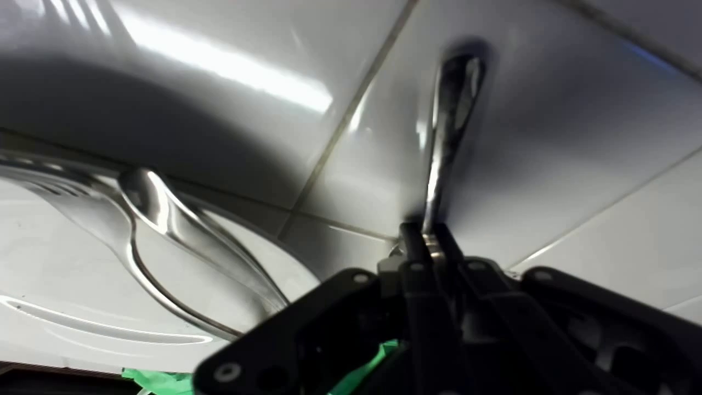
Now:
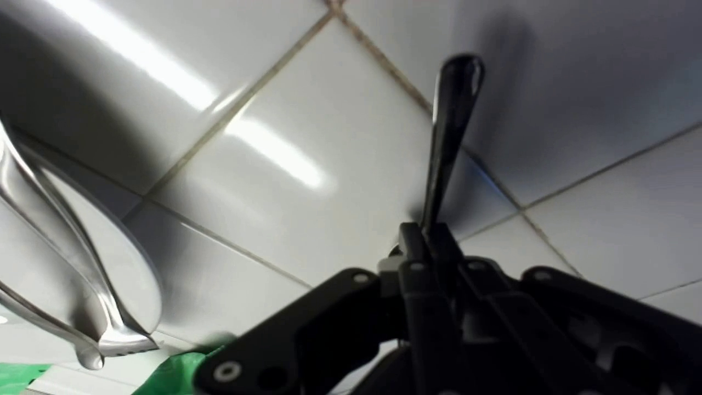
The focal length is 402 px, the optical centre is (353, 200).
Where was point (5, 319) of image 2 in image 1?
[210, 338]
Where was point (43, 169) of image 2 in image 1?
[205, 211]
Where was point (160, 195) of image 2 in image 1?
[306, 205]
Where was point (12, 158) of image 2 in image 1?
[176, 207]
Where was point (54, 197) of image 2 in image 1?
[221, 234]
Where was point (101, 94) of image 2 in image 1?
[232, 124]
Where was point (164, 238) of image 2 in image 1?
[318, 244]
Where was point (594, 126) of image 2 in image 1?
out of view
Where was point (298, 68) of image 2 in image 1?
[418, 28]
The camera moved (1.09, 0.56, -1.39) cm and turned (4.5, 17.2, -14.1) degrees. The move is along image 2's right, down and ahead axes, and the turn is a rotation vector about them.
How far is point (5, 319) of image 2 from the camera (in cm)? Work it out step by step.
Match in image 1: (210, 338)
Lens distortion: small
Without the rotation = (210, 338) rotated by (-4.5, -17.2, 14.1) degrees = (2, 340)
Shift in y = 340 − 319 = 21 px
Pixels from centre = 340 − 200 = 140 px
Depth = (focal length × move down − pixels from centre × move ahead) ÷ shift = (402 × 0.56 − 140 × (-1.39)) ÷ 21 = (225.12 − (-194.6)) ÷ 21 = 419.72 ÷ 21 = 20.0 cm
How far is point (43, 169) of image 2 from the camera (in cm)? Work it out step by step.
Match in image 1: (205, 211)
Lens distortion: small
Without the rotation = (205, 211) rotated by (-4.5, -17.2, 14.1) degrees = (44, 188)
Shift in y = 188 − 169 = 19 px
Pixels from centre = 188 − 200 = -12 px
Depth = (focal length × move down − pixels from centre × move ahead) ÷ shift = (402 × 0.56 − (-12) × (-1.39)) ÷ 19 = (225.12 − 16.68) ÷ 19 = 208.44 ÷ 19 = 11.0 cm
